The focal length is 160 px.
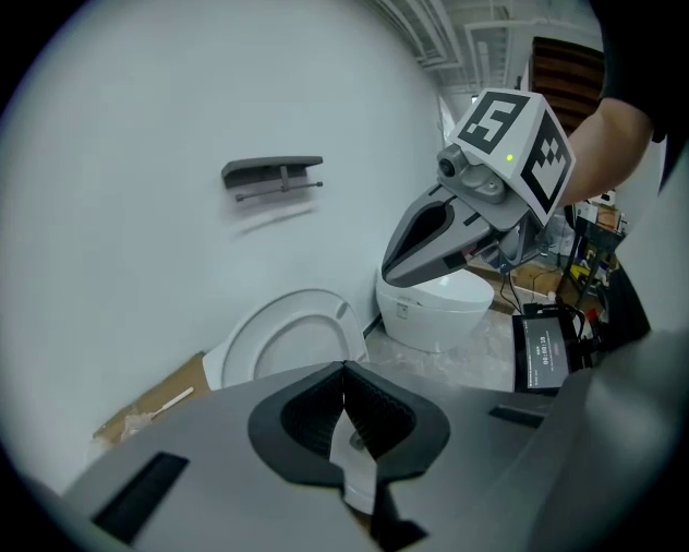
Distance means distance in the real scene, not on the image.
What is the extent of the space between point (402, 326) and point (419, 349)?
9.13 inches

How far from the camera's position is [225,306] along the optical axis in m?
0.428

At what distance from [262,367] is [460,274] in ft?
3.442

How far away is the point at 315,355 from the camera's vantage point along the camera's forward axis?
39.1cm

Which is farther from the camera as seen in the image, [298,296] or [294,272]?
[294,272]

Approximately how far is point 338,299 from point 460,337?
2.963 feet

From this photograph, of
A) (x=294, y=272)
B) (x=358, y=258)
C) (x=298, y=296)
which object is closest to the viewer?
(x=298, y=296)

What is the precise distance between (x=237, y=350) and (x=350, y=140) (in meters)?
0.878

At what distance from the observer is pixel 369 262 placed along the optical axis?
38.05 inches

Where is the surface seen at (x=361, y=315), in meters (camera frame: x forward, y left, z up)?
(1.047, -0.109, -0.258)

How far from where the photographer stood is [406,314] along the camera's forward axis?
0.889 metres

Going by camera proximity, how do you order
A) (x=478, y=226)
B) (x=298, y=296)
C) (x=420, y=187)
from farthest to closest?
(x=420, y=187) > (x=298, y=296) > (x=478, y=226)

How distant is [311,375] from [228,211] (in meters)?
0.482

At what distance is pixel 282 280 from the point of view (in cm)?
56.5

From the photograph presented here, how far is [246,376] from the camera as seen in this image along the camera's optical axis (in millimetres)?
240

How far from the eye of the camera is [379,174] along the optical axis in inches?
33.82

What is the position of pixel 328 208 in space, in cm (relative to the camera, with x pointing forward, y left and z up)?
(65.0, 6.5, 27.6)

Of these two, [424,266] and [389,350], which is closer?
[424,266]

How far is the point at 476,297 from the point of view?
696 millimetres

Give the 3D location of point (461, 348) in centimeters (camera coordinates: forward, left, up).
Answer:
(92.9, -79.7, -49.1)

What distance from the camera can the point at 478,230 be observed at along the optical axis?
9.8 centimetres

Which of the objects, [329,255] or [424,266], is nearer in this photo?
[424,266]

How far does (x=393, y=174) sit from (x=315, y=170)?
65.4 centimetres
